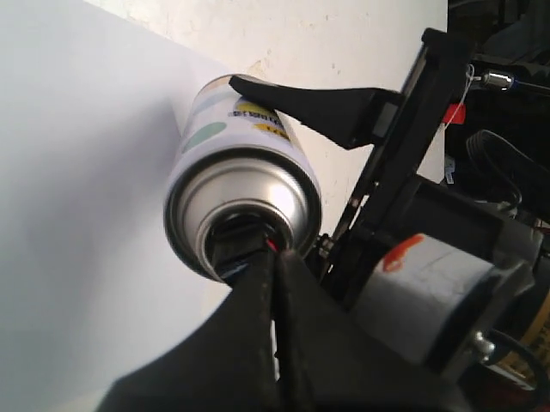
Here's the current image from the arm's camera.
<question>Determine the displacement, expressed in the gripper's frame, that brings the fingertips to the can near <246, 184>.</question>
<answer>left 1.1 centimeters, up 2.4 centimeters and forward 2.8 centimeters</answer>
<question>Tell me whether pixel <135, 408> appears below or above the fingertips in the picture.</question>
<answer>below</answer>
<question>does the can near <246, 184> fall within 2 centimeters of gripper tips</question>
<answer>no</answer>
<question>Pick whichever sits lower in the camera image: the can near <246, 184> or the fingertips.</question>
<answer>the fingertips</answer>
